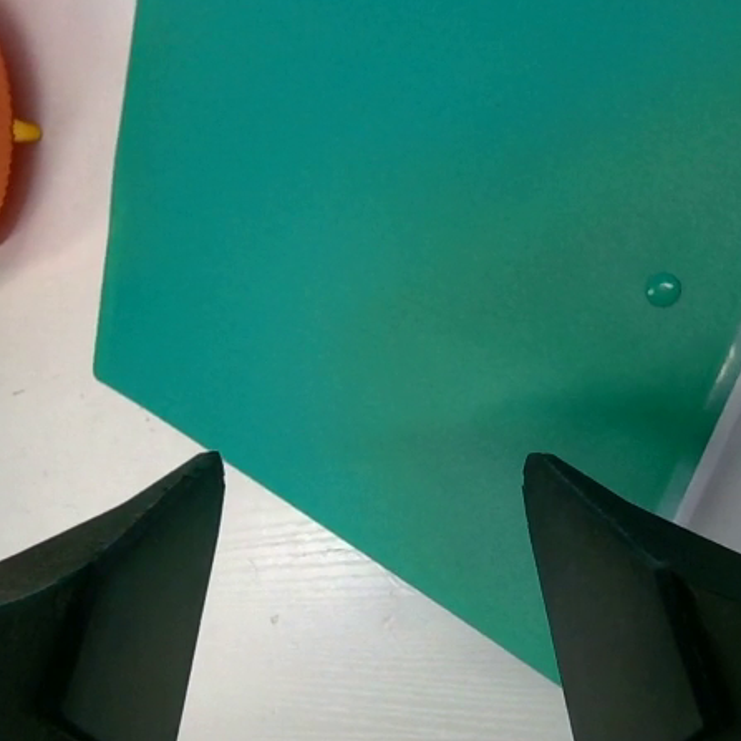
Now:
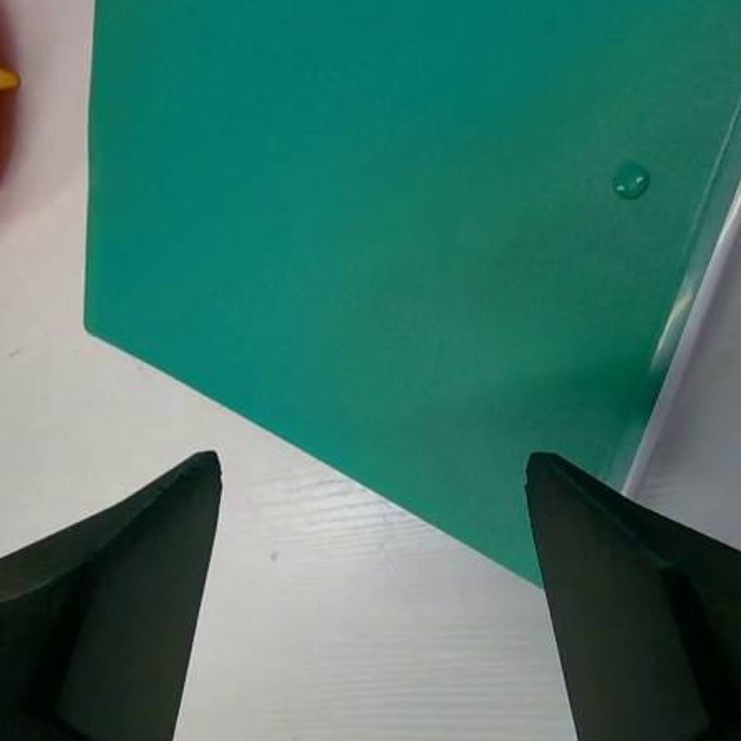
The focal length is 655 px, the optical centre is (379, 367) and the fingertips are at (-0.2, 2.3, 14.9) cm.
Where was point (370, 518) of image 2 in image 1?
[376, 589]
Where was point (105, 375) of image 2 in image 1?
[110, 422]
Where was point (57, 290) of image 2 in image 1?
[67, 335]
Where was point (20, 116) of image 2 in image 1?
[40, 167]
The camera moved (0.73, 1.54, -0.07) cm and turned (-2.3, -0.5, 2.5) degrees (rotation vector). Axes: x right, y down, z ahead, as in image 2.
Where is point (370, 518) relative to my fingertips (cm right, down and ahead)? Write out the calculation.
In image 1: (376, 589)
Lens distortion: small
Corrected for the turn = (376, 589) rotated by (2.3, 0.5, -2.5) degrees = (391, 560)
Shift in y = 560 − 518 = 42 px
Pixels from centre = 560 − 367 = 193 px
Depth = (focal length × move down − pixels from centre × move ahead) / shift = (655 × 1.54 − 193 × (-0.07)) / 42 = (1008.7 − (-13.51)) / 42 = 1022.21 / 42 = 24.3 cm
Right of the camera = (x − centre x) × depth / focal length = (370 − 379) × 24.3 / 655 = -0.3 cm
Down from the camera = (y − centre y) × depth / focal length = (518 − 367) × 24.3 / 655 = 5.6 cm
Offset = (right, down, depth) − fingertips = (-0.3, 5.6, 24.3) − (-0.2, 2.3, 14.9) = (-0.1, 3.3, 9.4) cm
Between the fingers? no
